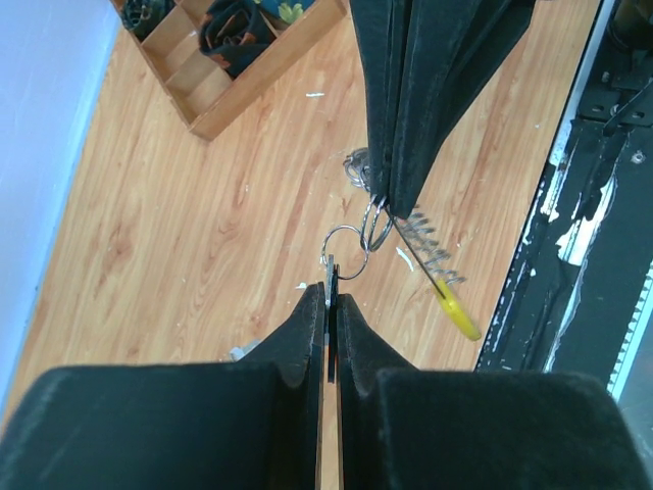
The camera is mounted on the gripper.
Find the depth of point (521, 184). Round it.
43 centimeters.
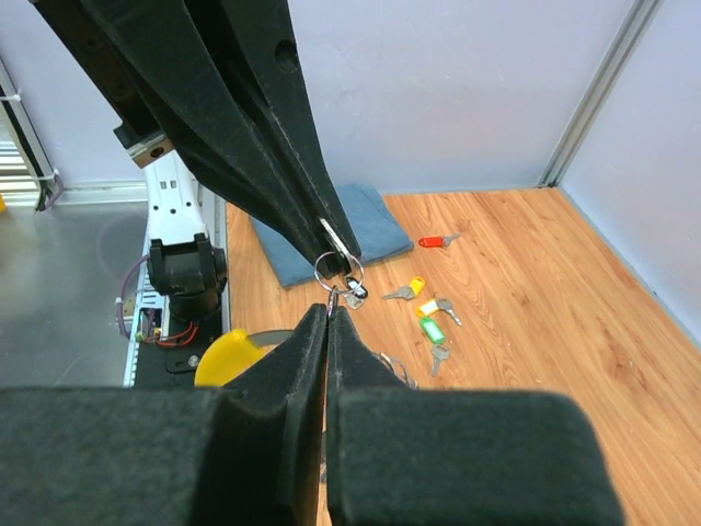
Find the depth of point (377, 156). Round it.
85 centimeters.
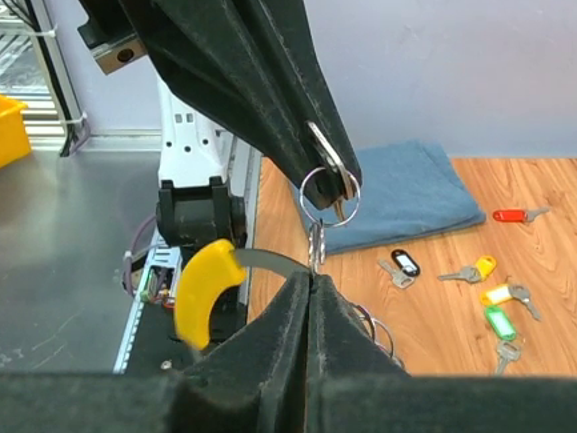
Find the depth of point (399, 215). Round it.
68 centimeters.
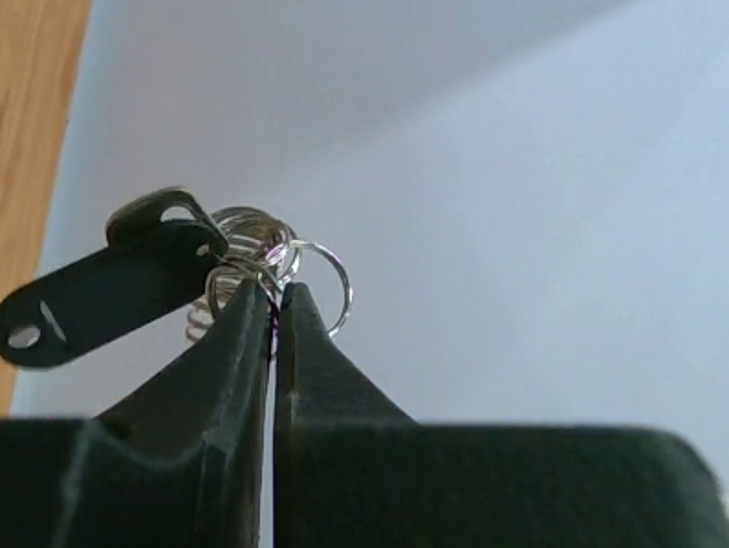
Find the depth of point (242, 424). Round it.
8 centimeters.
